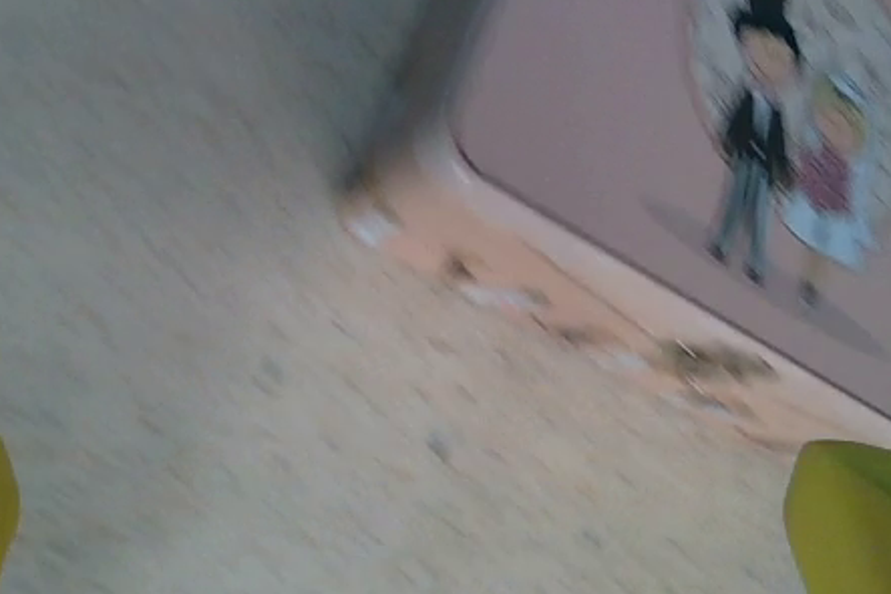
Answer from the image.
(1) How much lateral travel brings the tool tip in line with the pink tin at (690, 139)? Measure in cm.
Solution: 8.7 cm to the right
(2) From the tips of the fingers, how far forward along the approach axis is the pink tin? Measure in cm.
Solution: 15.1 cm
